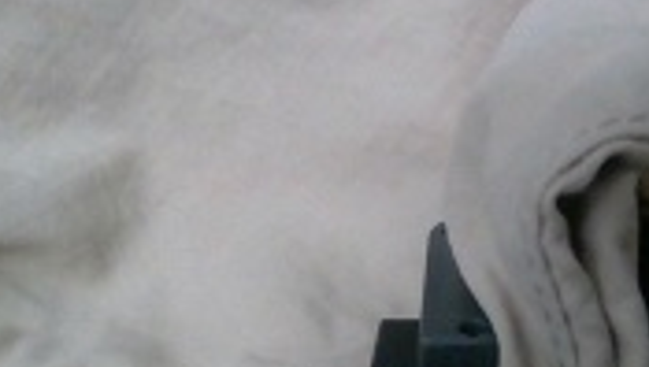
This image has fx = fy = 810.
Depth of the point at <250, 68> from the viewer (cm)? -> approximately 14.3cm
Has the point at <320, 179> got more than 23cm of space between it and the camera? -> no
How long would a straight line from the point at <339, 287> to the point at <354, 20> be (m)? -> approximately 0.042m
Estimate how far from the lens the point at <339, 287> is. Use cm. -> approximately 12.5cm
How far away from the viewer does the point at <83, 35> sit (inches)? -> approximately 6.2in
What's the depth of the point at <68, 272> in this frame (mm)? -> approximately 156mm
